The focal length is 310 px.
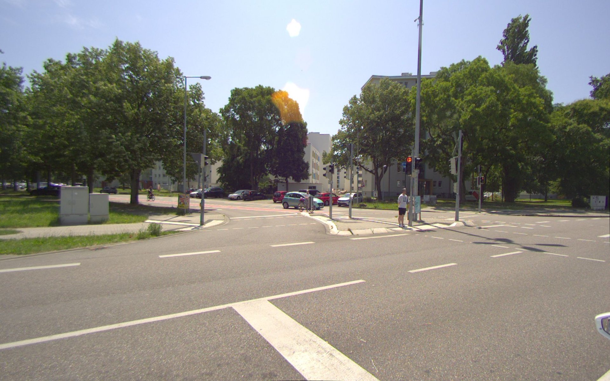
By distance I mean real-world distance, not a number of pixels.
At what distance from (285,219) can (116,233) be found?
8.42m

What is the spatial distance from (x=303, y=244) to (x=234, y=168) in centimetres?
5771

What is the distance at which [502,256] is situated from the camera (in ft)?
24.3

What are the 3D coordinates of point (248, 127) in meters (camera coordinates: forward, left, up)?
(60.89, 11.42, 12.31)

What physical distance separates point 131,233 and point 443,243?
32.9 feet

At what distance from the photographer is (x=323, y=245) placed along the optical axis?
8862 millimetres

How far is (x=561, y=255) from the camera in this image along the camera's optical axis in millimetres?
7619

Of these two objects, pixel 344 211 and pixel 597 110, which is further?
pixel 597 110

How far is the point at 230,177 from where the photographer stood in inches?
2646

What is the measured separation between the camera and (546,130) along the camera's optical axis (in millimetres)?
37974

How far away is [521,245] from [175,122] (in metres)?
23.8

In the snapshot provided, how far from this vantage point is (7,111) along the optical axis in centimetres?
3688

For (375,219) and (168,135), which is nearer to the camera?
(375,219)

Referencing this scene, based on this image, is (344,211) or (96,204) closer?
(96,204)

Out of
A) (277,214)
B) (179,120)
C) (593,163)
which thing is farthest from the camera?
(593,163)

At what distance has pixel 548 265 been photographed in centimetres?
649

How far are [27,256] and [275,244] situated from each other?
18.5 feet

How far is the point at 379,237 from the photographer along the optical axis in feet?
33.3

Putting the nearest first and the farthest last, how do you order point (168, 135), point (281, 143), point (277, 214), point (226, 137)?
point (277, 214) → point (168, 135) → point (281, 143) → point (226, 137)

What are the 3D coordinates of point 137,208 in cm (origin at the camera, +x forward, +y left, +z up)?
(2078, 1130, -98)

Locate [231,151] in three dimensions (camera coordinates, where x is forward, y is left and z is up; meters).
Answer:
(64.05, 15.44, 8.19)

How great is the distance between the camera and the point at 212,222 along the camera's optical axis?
15.0 meters

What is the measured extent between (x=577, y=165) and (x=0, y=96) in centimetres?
5818
